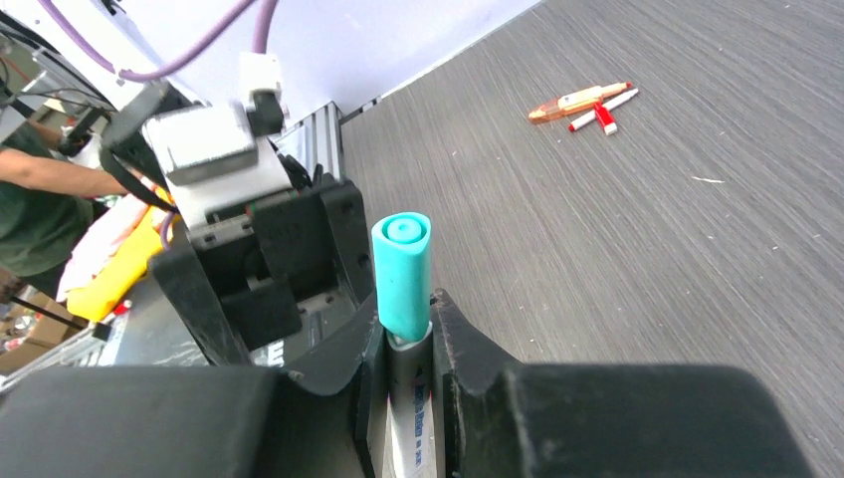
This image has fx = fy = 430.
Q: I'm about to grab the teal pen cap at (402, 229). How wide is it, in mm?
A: 12 millimeters
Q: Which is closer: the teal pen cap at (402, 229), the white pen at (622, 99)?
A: Closer: the teal pen cap
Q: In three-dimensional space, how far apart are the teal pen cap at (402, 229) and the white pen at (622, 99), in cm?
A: approx 47.2 centimeters
